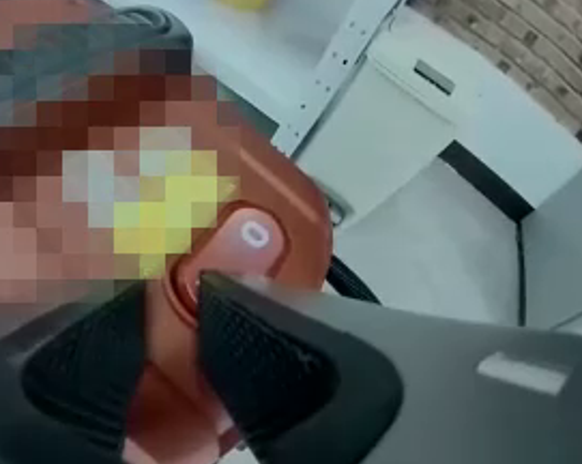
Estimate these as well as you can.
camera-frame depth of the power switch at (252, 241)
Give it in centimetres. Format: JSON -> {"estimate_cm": 13.4}
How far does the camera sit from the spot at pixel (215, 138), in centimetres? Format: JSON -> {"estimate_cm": 15.3}
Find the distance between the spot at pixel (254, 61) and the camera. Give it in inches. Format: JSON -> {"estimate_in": 25.2}
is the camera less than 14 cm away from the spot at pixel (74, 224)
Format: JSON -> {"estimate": true}
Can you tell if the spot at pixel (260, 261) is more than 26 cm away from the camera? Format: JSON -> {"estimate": false}
